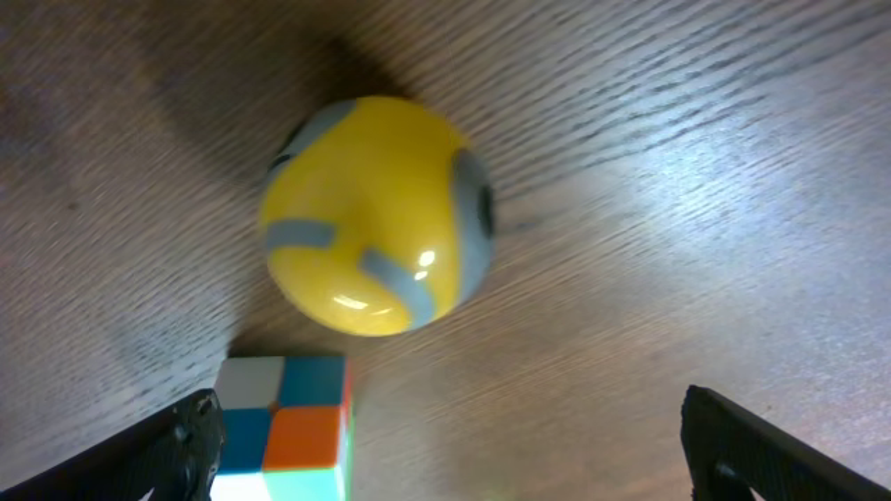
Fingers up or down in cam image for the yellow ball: Up
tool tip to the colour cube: 10.0 cm
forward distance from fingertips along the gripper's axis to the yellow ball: 1.0 cm
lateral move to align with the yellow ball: Left: 1.2 cm
